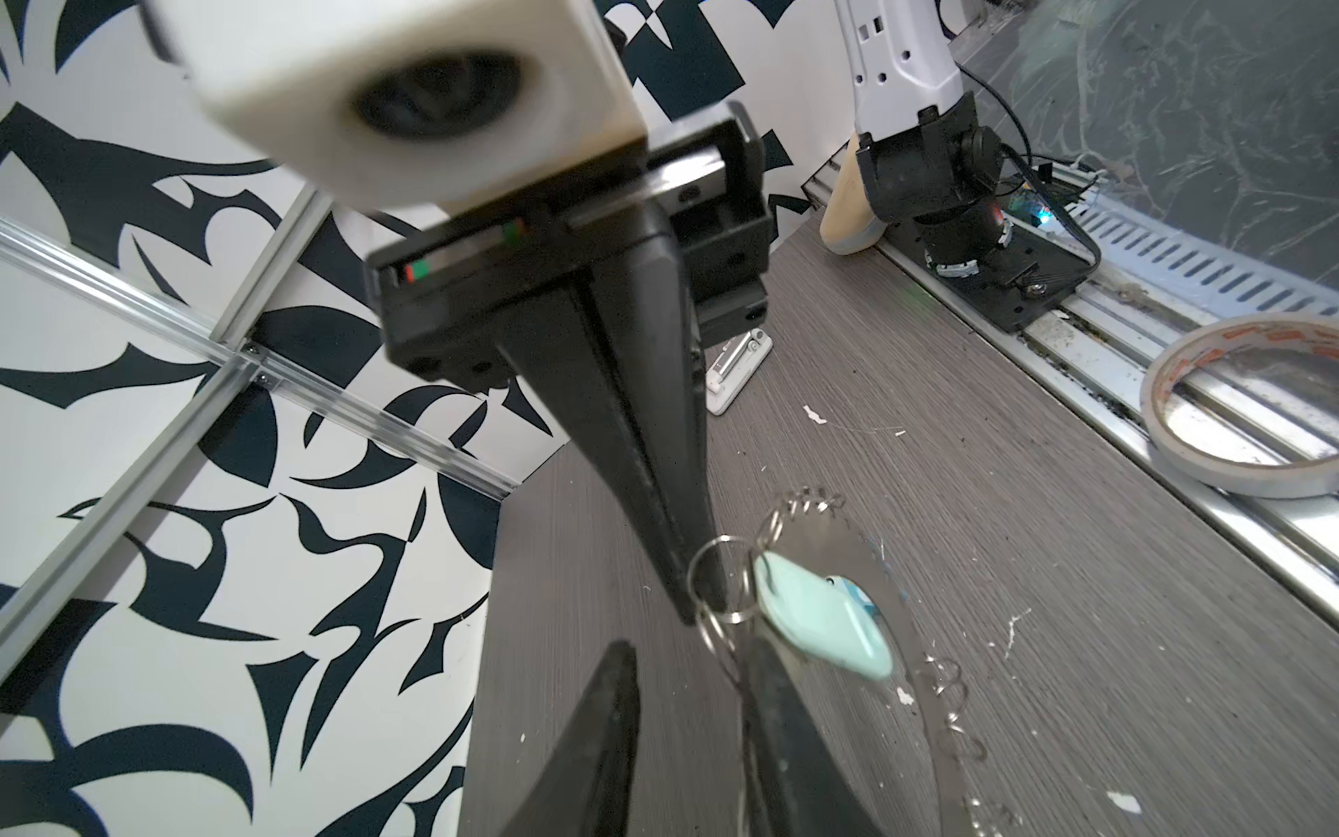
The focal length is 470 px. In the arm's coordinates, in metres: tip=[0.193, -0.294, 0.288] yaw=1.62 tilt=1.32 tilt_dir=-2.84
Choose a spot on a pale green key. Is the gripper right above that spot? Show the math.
Pale green key: at (811, 612)
Spot straight below the gripper: (1046, 785)
Offset right in the picture ~ 0.021 m, after correcting for the viewing angle (in raw pixels, the point is left of the landing spot)
Offset up in the picture ~ 0.011 m
Picture right, in the arm's axes = (cos(yaw), sin(yaw)) = (cos(1.62), sin(1.62)) = (-0.049, 0.999)
Picture up, in the arm's axes = (-sin(yaw), cos(yaw)) = (-0.999, -0.049)
Move = offset right * picture right + offset up * picture up = 0.021 * (-0.049, 0.999) + 0.011 * (-0.999, -0.049) = (-0.012, 0.020) m
Target = tip + move = (0.193, -0.294) + (-0.012, 0.020) = (0.181, -0.274) m
Distance to move = sqrt((-0.012)**2 + 0.020**2) = 0.023 m
Lined up (within 0.02 m)? 0.023 >= 0.02, so no
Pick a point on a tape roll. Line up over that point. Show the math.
Tape roll: at (1201, 341)
Spot straight below the gripper: (1046, 785)
Offset right in the picture ~ 0.173 m
Offset up in the picture ~ 0.179 m
Picture right, in the arm's axes = (cos(yaw), sin(yaw)) = (cos(1.62), sin(1.62)) = (-0.049, 0.999)
Picture up, in the arm's axes = (-sin(yaw), cos(yaw)) = (-0.999, -0.049)
Move = offset right * picture right + offset up * picture up = 0.173 * (-0.049, 0.999) + 0.179 * (-0.999, -0.049) = (-0.187, 0.164) m
Target = tip + move = (0.193, -0.294) + (-0.187, 0.164) = (0.006, -0.130) m
Distance to move = sqrt((-0.187)**2 + 0.164**2) = 0.249 m
Lined up already (within 0.02 m)? 0.249 >= 0.02, so no
